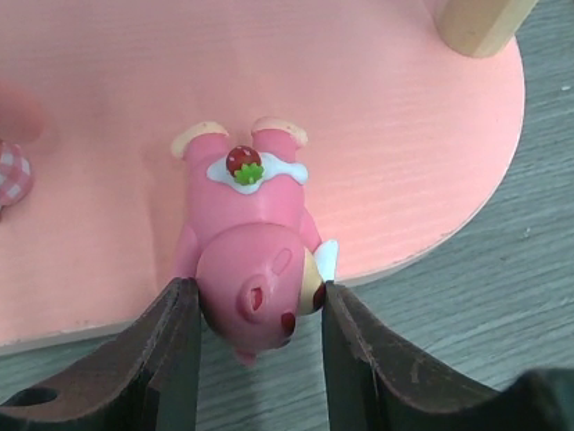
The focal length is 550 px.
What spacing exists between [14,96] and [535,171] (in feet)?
0.647

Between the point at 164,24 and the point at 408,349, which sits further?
the point at 164,24

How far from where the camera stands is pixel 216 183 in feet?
0.482

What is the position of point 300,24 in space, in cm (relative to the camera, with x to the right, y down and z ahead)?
(0.5, -7.2, 20.9)

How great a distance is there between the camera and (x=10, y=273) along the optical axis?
0.161 m

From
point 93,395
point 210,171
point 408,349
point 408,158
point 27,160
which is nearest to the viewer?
point 93,395

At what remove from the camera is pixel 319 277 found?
0.146 meters

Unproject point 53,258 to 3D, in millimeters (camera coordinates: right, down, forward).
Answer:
(-71, 13, 164)

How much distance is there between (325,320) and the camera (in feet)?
0.462

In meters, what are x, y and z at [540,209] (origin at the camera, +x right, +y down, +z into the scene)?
(0.103, -0.002, 0.223)

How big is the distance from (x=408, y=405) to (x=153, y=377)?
4.2 cm

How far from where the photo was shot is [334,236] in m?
0.178

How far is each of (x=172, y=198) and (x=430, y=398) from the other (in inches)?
4.79

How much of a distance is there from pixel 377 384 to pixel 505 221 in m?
0.159

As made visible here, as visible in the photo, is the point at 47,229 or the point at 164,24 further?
the point at 164,24

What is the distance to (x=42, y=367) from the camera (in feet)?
0.585

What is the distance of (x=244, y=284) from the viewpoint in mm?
131

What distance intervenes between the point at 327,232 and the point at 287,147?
0.110 ft

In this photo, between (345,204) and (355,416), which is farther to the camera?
(345,204)

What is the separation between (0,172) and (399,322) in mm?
142

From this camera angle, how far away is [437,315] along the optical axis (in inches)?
7.93

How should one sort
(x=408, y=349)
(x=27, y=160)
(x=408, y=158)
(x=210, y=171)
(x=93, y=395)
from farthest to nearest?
(x=408, y=158)
(x=27, y=160)
(x=210, y=171)
(x=408, y=349)
(x=93, y=395)

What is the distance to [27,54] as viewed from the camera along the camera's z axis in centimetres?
18.9
